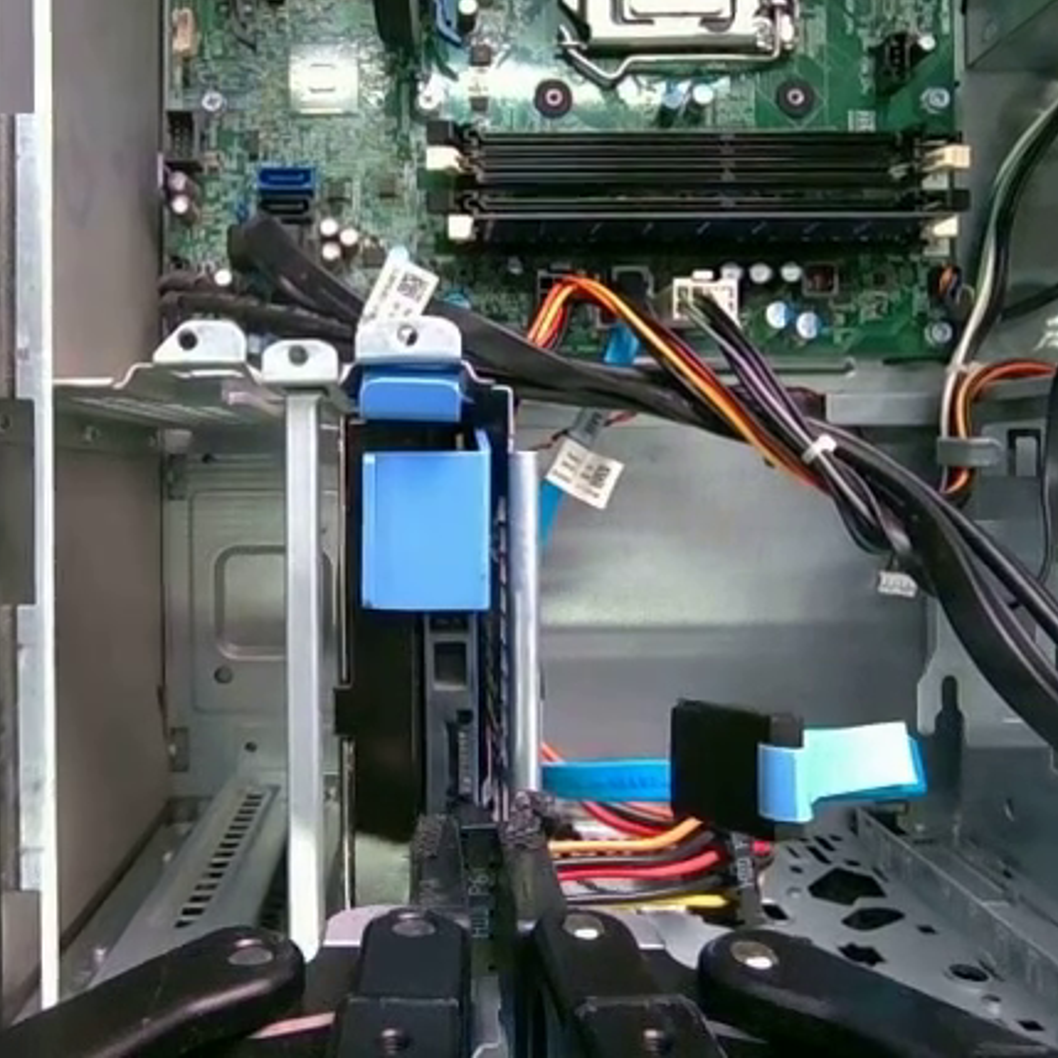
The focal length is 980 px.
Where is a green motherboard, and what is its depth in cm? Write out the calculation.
Location: (284, 77)
Edge pixels: (168, 115), (953, 115)
Size in pixels = 953 - 168 = 785 px
True size ~ 24.2 cm
Distance from the camera = focal length * true size / size in pixels = 980 * 24.2 / 785 = 30.2 cm
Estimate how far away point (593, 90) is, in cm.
30.2
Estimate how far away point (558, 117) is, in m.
0.301
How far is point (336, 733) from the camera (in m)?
0.166
